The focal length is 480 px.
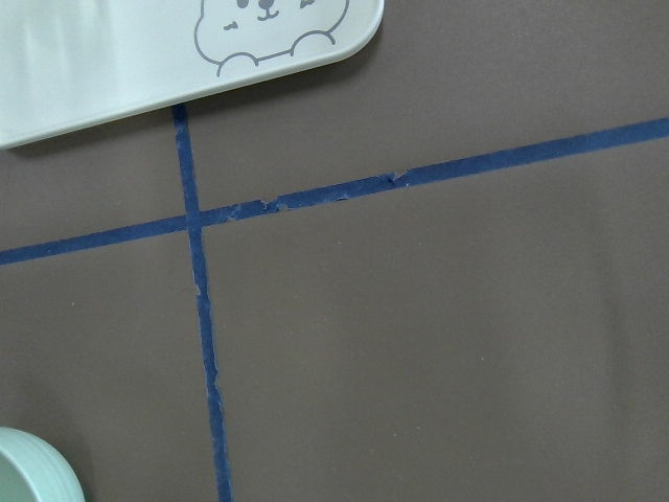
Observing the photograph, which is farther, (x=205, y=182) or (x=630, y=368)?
(x=205, y=182)

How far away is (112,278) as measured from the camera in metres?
0.326

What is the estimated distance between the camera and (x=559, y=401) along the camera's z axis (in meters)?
0.256

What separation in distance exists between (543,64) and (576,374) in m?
0.168

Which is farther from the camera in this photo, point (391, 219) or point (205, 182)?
point (205, 182)

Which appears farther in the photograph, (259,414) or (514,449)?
(259,414)

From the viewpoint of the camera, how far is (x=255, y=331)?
0.300 metres

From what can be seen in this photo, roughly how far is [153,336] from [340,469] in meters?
0.146

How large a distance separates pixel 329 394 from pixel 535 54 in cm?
22.5

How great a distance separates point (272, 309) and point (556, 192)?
17.6 cm

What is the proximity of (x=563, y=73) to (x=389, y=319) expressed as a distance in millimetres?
166

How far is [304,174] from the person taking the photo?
29.6cm

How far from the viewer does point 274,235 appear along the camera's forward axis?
29.9cm

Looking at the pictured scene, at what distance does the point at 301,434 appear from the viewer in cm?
29.0

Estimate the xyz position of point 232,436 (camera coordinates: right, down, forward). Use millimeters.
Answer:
(-64, 116, 300)

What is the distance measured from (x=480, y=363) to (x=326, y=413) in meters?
0.094

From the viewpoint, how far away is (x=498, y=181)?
0.268m

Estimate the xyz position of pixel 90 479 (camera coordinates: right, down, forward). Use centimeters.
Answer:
(-16.5, 15.5, 32.4)

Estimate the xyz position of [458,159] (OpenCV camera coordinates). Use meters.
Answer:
(0.069, -0.051, 0.274)

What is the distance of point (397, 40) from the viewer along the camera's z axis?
0.935ft

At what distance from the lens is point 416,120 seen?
0.280 meters
